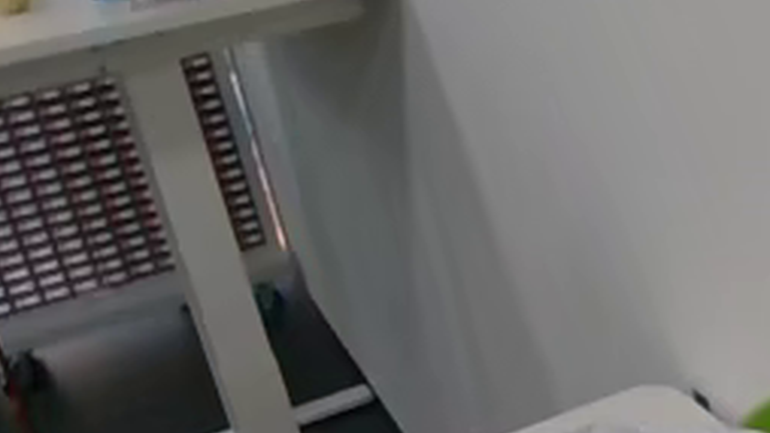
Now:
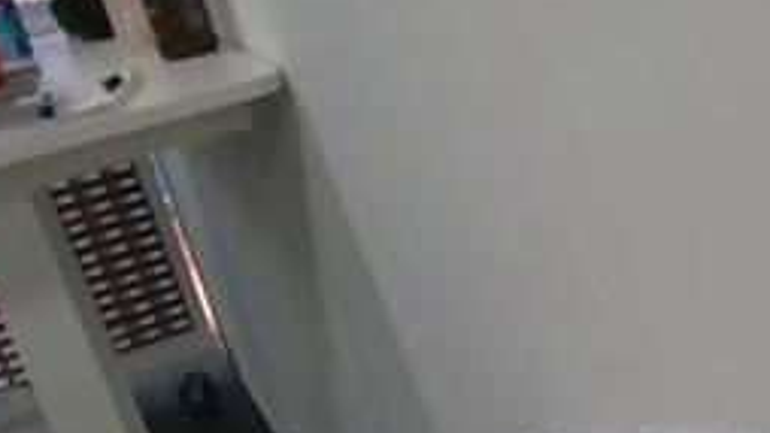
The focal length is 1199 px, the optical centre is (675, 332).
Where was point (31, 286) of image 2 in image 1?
[176, 139]
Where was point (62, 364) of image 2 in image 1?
[197, 208]
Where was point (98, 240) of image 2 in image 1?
hidden
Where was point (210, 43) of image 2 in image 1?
out of view
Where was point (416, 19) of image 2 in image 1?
out of view
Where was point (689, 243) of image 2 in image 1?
[723, 36]
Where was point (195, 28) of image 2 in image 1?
out of view
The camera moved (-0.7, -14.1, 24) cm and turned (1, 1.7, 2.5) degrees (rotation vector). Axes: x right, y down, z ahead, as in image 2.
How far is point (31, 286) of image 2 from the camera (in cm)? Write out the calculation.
Match in image 1: (176, 139)
Lens distortion: too large to triangulate
Depth by eye ≈ 124.3 cm
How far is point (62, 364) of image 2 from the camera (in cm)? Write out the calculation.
Match in image 1: (197, 208)
Lens distortion: too large to triangulate
Depth by eye ≈ 127.3 cm
